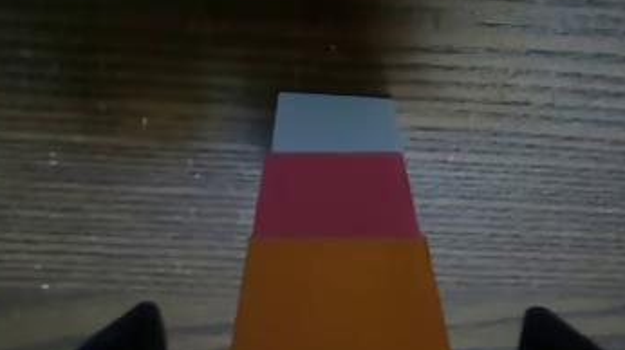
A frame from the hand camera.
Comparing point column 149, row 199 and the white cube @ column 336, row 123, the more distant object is point column 149, row 199.
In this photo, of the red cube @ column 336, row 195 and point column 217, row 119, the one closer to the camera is the red cube @ column 336, row 195.
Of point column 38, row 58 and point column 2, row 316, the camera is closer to point column 38, row 58.
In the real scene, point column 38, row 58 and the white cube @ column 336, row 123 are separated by 65mm, point to point.
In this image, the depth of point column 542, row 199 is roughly 146mm.
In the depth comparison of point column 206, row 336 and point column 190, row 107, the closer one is point column 190, row 107.
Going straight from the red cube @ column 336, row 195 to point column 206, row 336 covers 95mm.
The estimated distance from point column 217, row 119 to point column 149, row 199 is 29mm.
